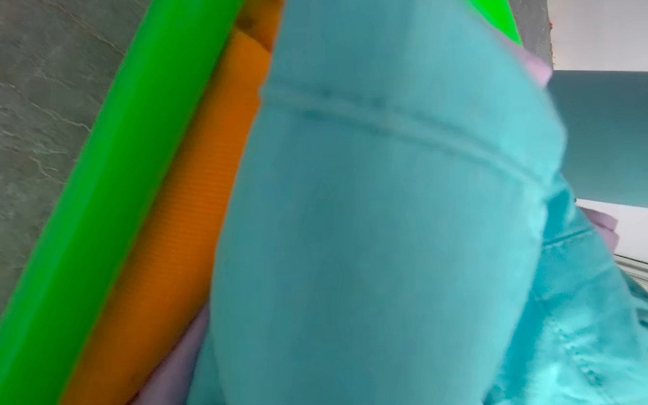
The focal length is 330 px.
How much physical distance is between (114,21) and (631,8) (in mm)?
557

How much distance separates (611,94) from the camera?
9.83 inches

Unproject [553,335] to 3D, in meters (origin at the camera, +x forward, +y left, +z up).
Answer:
(0.127, -0.079, -0.044)

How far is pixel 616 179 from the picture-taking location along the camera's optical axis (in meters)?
0.25

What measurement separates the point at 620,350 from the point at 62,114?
221mm

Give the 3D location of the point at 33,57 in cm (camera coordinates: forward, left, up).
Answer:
(11.4, 11.4, 5.4)

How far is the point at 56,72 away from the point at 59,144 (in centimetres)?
2.7

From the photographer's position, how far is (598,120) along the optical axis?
9.80 inches

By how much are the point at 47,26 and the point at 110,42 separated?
0.075ft

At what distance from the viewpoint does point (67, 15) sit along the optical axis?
120mm

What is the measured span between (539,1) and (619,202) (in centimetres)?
28.3

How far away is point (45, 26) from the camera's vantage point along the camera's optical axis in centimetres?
11.5

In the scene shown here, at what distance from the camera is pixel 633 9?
0.44 meters

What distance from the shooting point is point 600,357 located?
0.405ft

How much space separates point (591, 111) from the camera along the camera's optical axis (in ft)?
0.83

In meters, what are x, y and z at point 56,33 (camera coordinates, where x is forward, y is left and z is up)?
(0.118, 0.107, 0.064)

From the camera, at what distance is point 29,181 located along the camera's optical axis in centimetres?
12.1
